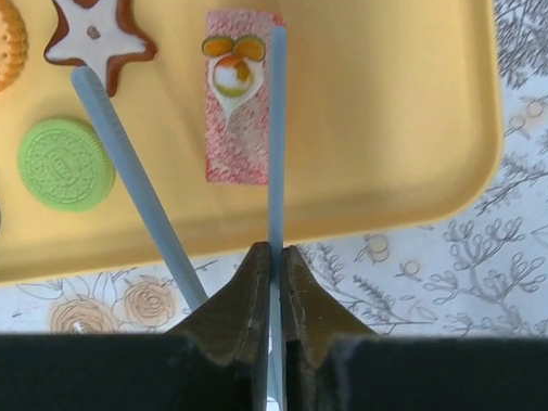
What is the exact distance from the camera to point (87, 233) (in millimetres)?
234

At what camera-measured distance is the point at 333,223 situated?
0.710 ft

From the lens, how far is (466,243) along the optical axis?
0.717ft

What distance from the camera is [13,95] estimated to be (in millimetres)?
219

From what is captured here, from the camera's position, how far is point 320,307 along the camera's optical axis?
0.09m

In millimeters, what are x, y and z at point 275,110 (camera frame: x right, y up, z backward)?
(0, 28, -140)

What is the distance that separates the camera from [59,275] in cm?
23.5

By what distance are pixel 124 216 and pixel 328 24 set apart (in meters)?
0.13

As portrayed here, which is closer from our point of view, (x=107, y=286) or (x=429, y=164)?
(x=429, y=164)

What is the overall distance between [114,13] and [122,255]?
11.2cm

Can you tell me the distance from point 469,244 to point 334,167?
0.241ft

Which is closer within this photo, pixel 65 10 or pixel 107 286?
pixel 65 10

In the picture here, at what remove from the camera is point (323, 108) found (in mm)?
206

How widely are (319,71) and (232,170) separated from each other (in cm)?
6.0

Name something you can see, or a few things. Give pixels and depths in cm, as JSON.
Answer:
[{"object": "green biscuit", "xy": [65, 163], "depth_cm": 21.7}, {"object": "star biscuit", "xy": [97, 26], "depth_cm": 19.7}]

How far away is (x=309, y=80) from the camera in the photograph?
8.00 inches

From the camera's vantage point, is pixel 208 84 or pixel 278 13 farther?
pixel 278 13

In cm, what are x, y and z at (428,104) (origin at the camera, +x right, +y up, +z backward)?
(6.6, 4.3, -20.1)
